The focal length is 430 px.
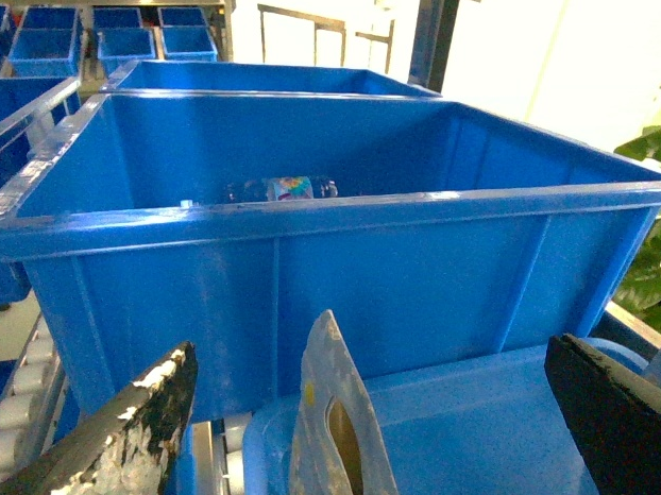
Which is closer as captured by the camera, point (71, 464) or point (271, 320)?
point (71, 464)

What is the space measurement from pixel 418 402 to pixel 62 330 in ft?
0.813

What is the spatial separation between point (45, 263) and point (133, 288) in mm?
41

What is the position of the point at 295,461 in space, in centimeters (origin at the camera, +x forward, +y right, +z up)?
(22.6, -1.8, -11.5)

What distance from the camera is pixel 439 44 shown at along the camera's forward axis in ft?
2.432

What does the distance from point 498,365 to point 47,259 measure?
0.323 m

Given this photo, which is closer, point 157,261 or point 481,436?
point 157,261

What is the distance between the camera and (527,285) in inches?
13.23

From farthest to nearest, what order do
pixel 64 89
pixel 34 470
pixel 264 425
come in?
pixel 64 89
pixel 264 425
pixel 34 470

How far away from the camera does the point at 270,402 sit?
310mm

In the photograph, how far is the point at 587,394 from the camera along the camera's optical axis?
0.285ft

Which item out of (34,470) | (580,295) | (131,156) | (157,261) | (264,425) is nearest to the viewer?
(34,470)

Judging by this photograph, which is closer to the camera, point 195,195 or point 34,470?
point 34,470

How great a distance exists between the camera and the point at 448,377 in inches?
13.30

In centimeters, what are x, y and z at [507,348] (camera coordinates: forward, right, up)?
(36.7, 15.5, -8.9)

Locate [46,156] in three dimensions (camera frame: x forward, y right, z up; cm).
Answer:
(29.7, -19.4, 6.2)

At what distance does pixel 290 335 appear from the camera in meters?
0.282

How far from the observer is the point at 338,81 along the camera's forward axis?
87.4 cm

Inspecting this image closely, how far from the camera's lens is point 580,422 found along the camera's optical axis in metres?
0.089

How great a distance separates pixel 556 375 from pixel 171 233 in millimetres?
180

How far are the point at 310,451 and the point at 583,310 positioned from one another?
30.4 cm

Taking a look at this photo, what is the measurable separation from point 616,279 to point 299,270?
28.9cm

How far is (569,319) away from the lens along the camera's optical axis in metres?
0.381
